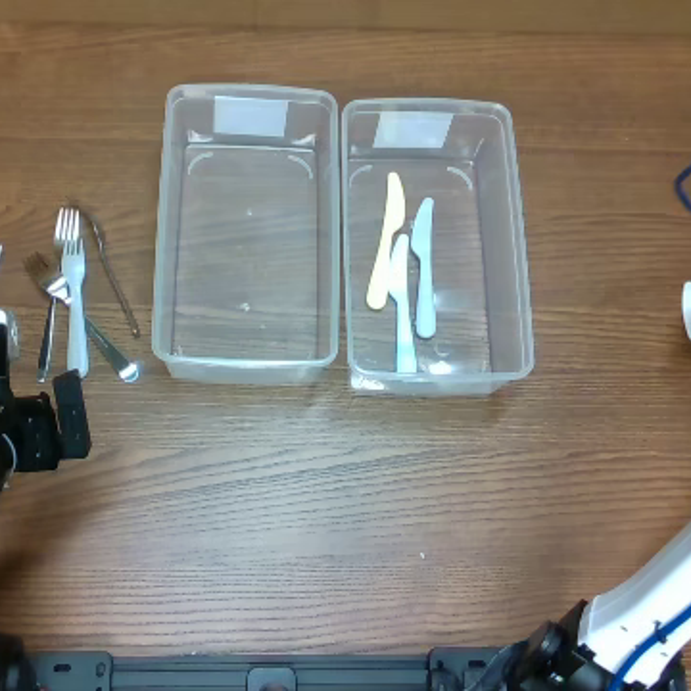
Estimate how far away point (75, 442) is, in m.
0.692
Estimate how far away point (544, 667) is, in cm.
72.3
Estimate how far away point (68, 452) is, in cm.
69.6
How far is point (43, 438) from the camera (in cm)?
66.8
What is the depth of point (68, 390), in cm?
68.1
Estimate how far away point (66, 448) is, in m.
0.695
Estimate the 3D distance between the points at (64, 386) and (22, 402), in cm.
3.7
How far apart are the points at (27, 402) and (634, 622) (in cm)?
48.2
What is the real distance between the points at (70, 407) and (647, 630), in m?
0.466
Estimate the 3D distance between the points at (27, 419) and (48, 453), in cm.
3.3
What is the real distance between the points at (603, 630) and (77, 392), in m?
0.444
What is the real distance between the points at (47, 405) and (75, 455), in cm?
5.8
